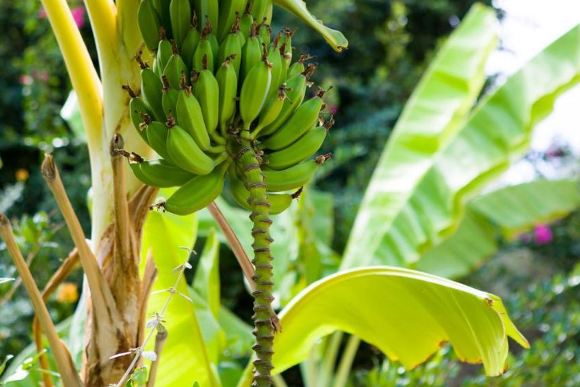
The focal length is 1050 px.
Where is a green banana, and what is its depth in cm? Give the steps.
Location: (255, 91)
Opposite edges: (244, 128), (264, 57)
Size in the image = √((264 - 244)² + (128 - 57)²) = 74 px
Real size ≈ 13.2 cm
Depth = focal length × real size / size in the image = 1050 × 13.2 / 74 = 187.3 cm
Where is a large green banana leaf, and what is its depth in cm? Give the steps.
Location: (422, 130)
Opposite edges: (347, 267), (489, 9)
Size in the image = √((489 - 347)² + (267 - 9)²) = 294 px
Real size ≈ 109.9 cm
Depth = focal length × real size / size in the image = 1050 × 109.9 / 294 = 392.5 cm
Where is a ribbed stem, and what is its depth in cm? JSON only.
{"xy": [260, 275], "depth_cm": 181.2}
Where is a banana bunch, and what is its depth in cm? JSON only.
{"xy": [221, 93], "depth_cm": 188.7}
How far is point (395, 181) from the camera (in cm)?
382.4
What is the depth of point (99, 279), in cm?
209.5
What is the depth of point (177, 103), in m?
1.86
